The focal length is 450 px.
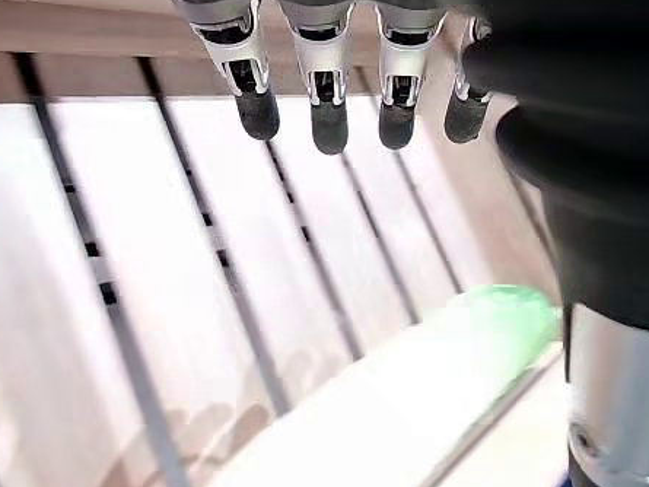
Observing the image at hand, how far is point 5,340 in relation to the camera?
0.267m

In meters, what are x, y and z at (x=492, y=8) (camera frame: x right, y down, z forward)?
(0.022, -0.030, 0.057)

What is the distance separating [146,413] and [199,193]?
16.4cm

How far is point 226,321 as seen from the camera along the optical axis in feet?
1.136

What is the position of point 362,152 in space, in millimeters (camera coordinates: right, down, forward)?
(42, -100, 496)

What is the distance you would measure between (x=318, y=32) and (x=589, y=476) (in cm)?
13.0

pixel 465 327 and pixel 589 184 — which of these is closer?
pixel 589 184

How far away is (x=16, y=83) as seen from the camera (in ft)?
1.051

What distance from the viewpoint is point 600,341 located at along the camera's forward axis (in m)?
0.071

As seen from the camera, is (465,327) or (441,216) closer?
(465,327)

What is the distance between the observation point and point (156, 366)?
30.8 centimetres

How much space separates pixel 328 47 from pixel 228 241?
9.64 inches

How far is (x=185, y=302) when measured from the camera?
334 mm

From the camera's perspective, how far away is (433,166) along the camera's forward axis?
544 mm

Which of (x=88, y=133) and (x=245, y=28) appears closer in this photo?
(x=245, y=28)

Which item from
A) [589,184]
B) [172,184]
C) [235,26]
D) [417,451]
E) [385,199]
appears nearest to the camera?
[589,184]

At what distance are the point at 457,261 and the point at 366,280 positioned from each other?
145 millimetres

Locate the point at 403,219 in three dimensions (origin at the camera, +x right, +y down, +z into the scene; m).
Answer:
(0.088, -0.027, 0.499)

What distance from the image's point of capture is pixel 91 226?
1.038 ft

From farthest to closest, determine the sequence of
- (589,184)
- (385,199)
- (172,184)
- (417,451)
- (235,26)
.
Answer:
1. (385,199)
2. (172,184)
3. (417,451)
4. (235,26)
5. (589,184)

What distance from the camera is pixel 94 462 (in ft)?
0.880

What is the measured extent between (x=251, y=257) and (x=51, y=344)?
0.479ft

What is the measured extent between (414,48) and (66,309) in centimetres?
25.7
